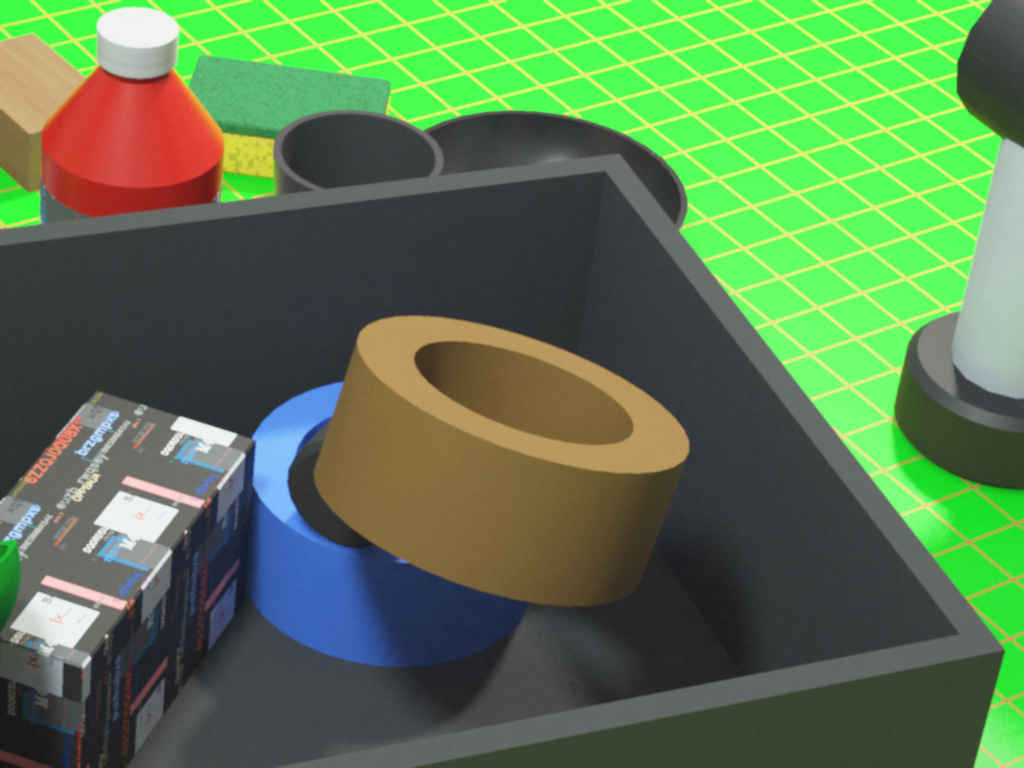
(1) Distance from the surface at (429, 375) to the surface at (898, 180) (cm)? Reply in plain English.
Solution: They're about 45.2 centimetres apart.
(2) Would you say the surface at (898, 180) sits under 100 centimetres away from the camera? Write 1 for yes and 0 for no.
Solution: 0
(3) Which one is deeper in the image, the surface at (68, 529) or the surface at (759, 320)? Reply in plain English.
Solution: The surface at (759, 320), it's more distant.
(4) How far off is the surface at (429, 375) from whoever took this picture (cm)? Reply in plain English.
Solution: Its depth is about 101.2 centimetres.
